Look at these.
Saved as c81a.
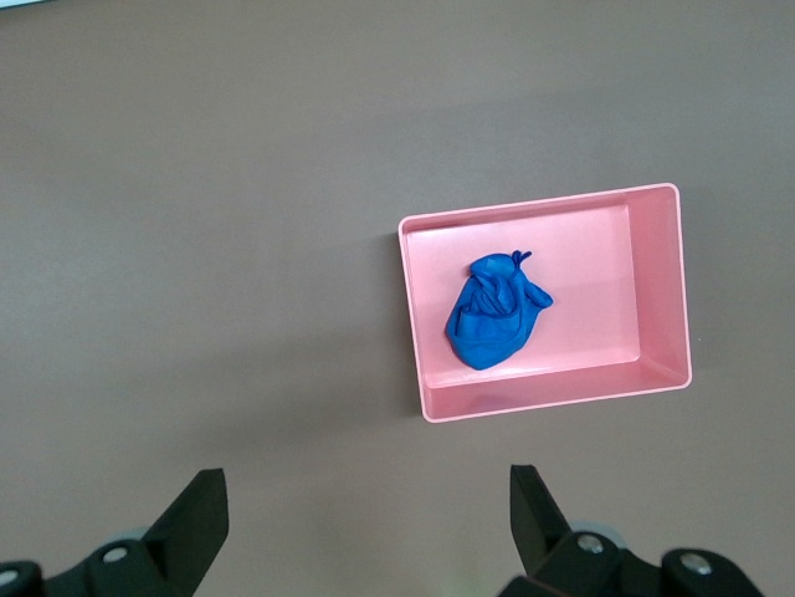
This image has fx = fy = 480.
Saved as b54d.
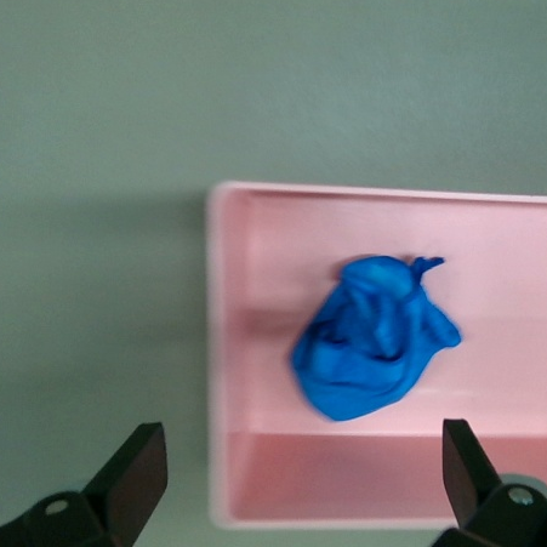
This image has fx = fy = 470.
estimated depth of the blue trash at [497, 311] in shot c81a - 61.1 centimetres
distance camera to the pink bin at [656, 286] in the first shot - 59.6 centimetres
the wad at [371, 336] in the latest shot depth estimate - 36.9 centimetres
